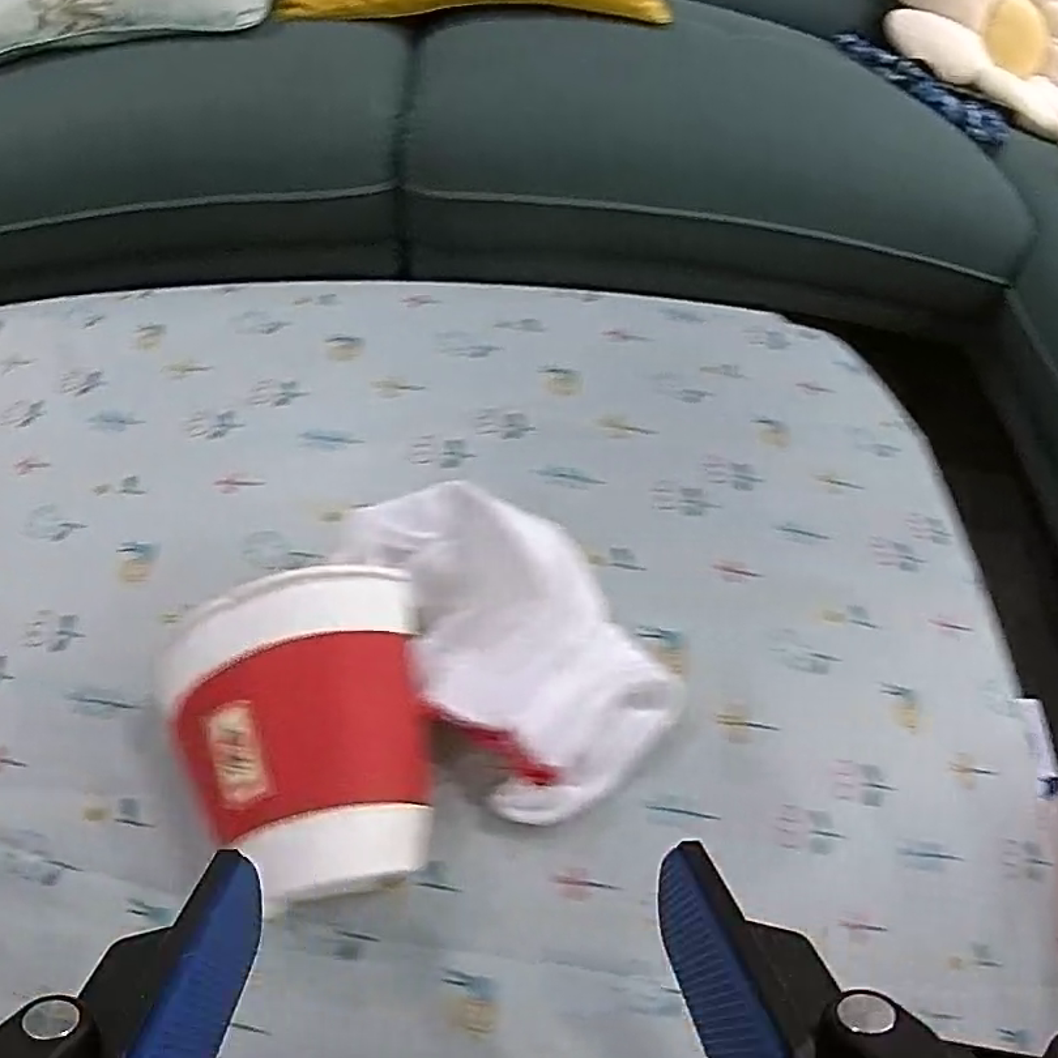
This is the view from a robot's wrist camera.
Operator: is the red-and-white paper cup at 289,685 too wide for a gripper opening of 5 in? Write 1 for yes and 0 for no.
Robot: 0
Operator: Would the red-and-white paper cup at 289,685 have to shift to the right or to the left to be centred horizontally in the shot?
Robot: right
